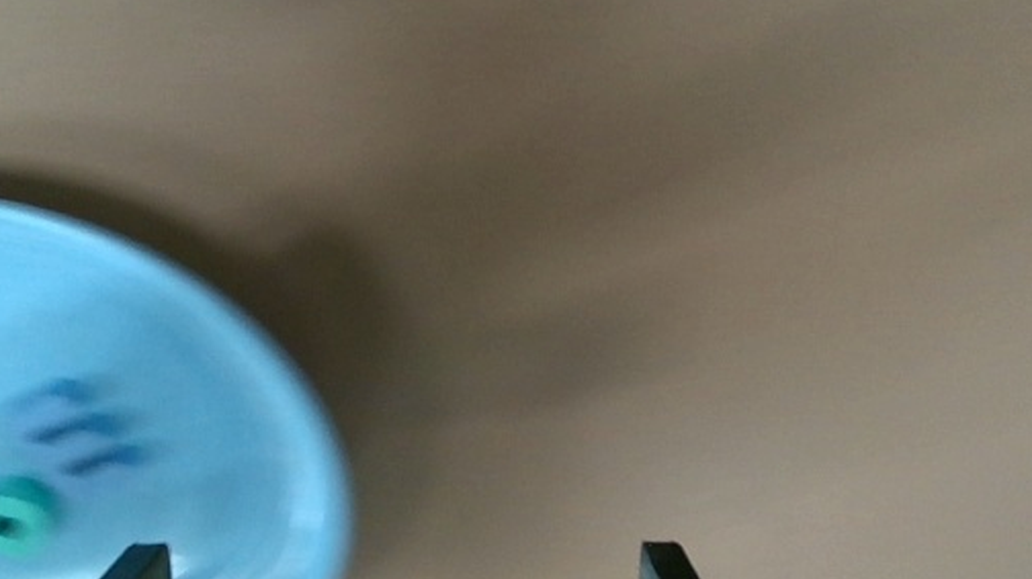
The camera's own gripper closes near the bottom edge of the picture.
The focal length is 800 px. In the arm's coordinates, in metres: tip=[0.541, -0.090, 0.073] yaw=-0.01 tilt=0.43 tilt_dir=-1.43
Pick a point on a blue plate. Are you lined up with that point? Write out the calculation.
Blue plate: pixel (31, 399)
Spot straight below the gripper: (402, 342)
Gap right in the image ≈ -0.106 m
Gap up in the image ≈ -0.007 m
Image right, in the arm's axes = (cos(yaw), sin(yaw)) = (cos(-0.01), sin(-0.01)) = (1.000, -0.010)
Image up, in the arm's axes = (-sin(yaw), cos(yaw)) = (0.010, 1.000)
Move = gap right × image right + gap up × image up = -0.106 × (1.000, -0.010) + (-0.007) × (0.010, 1.000) = (-0.106, -0.006) m
Target = tip + move = (0.541, -0.090) + (-0.106, -0.006) = (0.435, -0.096) m
Length of the move = √((-0.106)² + (-0.006)²) = 0.106 m
Lined up (within 0.02 m)? 0.106 ≥ 0.02, so no
